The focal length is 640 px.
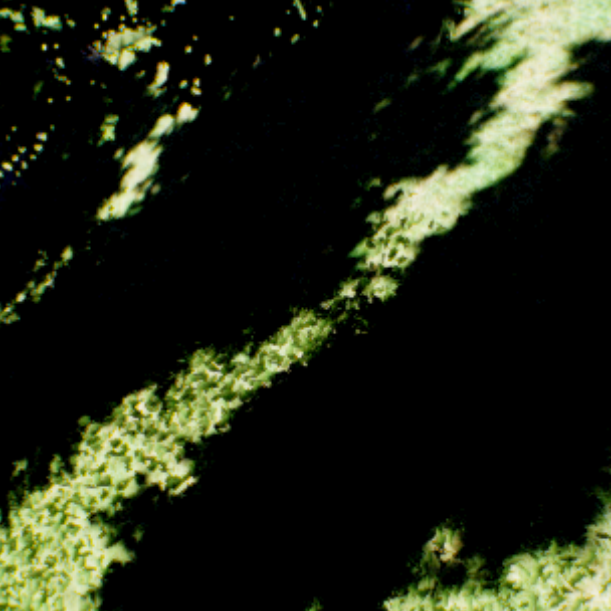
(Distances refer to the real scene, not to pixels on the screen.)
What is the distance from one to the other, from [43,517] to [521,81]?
6021 mm

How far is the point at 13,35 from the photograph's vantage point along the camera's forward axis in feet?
27.5

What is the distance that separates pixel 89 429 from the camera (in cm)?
642

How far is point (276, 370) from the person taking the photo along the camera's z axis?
5605 millimetres

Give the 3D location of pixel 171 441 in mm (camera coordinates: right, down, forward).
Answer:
(-1186, 1257, 5845)

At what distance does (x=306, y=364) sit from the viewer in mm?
5486

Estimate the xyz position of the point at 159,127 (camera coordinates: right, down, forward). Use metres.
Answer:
(-2.09, -2.54, 10.10)

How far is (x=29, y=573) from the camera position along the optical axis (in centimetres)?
591

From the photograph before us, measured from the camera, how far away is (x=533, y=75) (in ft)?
18.7

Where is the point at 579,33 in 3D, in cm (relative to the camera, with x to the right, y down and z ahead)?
(236, -228, 558)

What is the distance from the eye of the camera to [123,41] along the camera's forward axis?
1238 centimetres

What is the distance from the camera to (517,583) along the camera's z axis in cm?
329

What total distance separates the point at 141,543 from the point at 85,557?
0.71m

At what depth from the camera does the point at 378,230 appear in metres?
6.04
